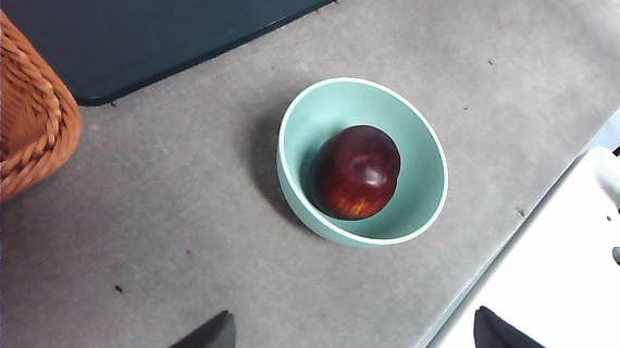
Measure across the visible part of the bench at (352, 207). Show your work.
Real span ≈ 25.4 cm
Opposite edges: (189, 70), (453, 292)
Span in pixels = √((453 - 189)² + (292 - 70)²) = 345 px
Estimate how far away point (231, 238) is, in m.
0.321
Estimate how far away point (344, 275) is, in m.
0.344
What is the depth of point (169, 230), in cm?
30.7
